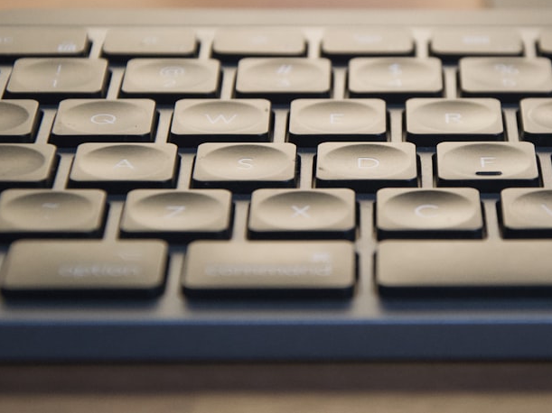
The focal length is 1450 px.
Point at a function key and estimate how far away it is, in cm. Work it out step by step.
Position in the image: (151, 42)
Edge pixels: (105, 42), (198, 42)
Size in the image = 198 - 105 = 93 px
Actual size ≈ 1.6 cm
Distance from the camera = focal length · actual size / size in the image = 1450 · 1.6 / 93 = 24.9 cm
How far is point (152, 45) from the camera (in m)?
0.254
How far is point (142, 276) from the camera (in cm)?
20.4
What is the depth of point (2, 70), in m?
0.246
